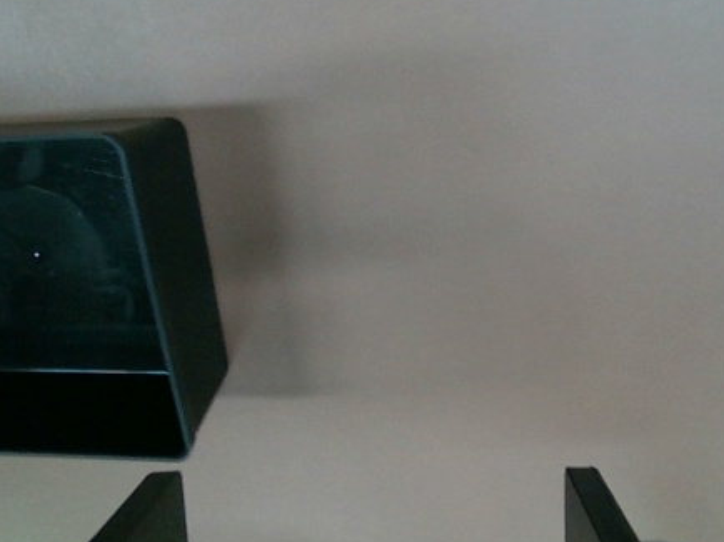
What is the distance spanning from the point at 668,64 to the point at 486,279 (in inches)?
7.78

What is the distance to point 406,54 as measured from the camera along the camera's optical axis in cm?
43.5

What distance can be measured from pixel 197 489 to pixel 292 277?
0.822 ft

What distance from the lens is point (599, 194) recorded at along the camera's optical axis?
446mm

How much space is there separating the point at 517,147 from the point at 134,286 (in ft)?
1.055

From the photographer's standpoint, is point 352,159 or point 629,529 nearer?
point 629,529

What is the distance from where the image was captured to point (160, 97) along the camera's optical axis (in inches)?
19.03

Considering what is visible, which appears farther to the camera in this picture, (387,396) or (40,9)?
(387,396)

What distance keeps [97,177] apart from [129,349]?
14.8cm

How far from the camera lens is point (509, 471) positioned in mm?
559

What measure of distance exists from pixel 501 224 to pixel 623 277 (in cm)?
10.0

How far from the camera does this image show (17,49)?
48.9 cm

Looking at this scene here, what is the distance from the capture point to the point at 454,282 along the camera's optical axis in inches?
19.57

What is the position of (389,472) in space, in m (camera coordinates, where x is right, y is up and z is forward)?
(0.026, -0.181, 0.586)

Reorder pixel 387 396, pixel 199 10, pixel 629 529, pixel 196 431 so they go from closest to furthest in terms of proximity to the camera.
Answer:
pixel 629 529 < pixel 199 10 < pixel 196 431 < pixel 387 396

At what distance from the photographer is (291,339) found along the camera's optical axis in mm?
548

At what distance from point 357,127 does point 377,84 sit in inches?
1.36

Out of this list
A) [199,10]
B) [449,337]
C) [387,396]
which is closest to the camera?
[199,10]

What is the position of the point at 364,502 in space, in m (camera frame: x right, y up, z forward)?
(0.004, -0.213, 0.605)

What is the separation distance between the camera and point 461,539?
60.0cm

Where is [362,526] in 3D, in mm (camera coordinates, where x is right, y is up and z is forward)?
(2, -240, 618)

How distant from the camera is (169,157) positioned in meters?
0.455

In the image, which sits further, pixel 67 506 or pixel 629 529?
pixel 67 506
